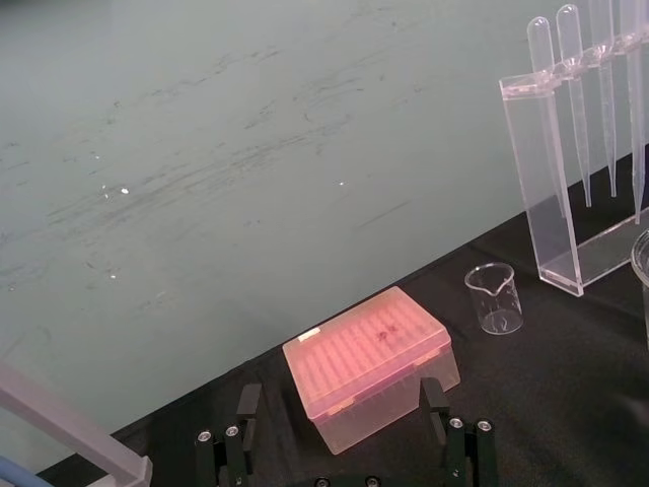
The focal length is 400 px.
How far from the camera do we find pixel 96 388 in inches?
25.45

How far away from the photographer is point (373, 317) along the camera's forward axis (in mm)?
342

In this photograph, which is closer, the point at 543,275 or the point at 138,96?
the point at 543,275

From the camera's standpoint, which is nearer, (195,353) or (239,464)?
(239,464)

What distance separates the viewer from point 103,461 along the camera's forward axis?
0.345 metres

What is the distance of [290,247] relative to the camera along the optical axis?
2.203ft

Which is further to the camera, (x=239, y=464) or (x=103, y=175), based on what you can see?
(x=103, y=175)

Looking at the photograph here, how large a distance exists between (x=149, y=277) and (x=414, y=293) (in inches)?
16.01

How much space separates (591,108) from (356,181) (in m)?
0.444

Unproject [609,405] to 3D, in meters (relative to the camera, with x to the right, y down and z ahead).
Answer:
(0.169, 0.097, 0.239)

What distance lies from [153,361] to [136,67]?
0.450 metres

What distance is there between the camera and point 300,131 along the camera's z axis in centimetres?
62.0

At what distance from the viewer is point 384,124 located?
65.8 centimetres

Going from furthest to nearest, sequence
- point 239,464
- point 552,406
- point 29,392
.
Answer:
point 29,392
point 552,406
point 239,464

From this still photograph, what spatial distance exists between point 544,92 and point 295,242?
45.6 cm

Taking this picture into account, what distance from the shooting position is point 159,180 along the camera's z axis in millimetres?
579

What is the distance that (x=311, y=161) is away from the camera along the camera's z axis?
0.639 m

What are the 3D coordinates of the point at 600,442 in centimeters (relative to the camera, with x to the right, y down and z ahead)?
(15.3, 11.1, 22.3)

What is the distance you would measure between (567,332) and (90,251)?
1.956 feet

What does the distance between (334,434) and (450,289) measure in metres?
0.205

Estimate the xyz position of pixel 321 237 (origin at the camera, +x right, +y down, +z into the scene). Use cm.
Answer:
(-1.0, -1.0, 68.4)

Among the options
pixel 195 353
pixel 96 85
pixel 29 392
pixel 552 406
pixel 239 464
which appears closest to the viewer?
pixel 239 464

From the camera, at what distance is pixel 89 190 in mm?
556
